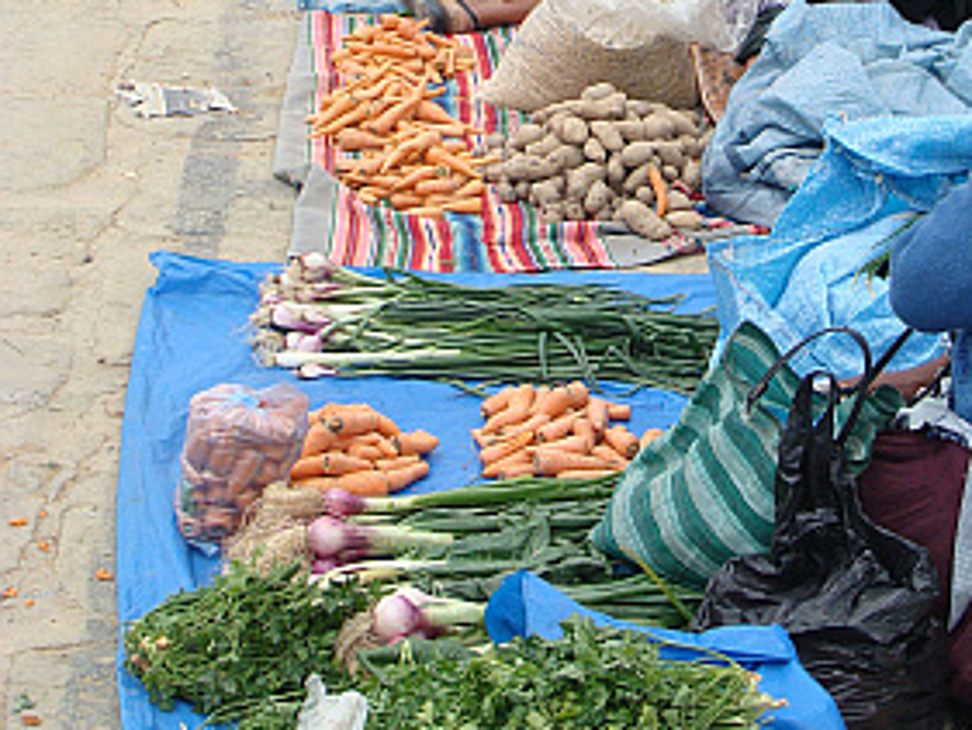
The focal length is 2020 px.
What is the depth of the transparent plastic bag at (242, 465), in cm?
333.6
